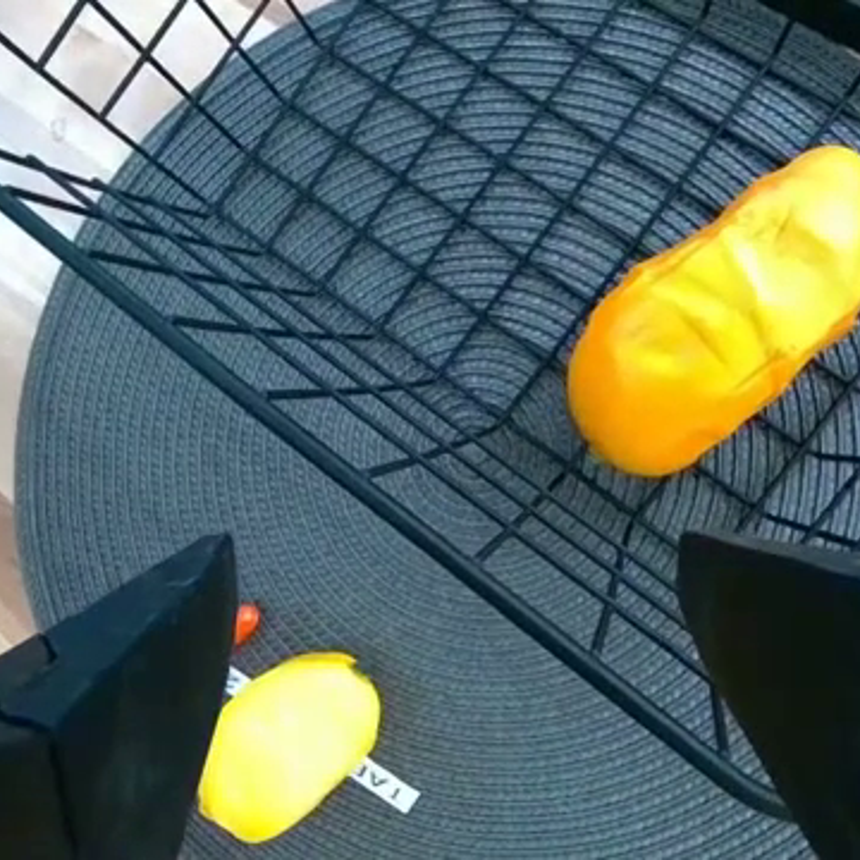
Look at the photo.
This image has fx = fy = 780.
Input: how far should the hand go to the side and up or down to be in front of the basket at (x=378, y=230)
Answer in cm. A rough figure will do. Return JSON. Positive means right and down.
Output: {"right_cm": -2, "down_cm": -2}
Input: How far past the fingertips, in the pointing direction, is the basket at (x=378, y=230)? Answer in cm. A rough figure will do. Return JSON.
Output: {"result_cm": 21}
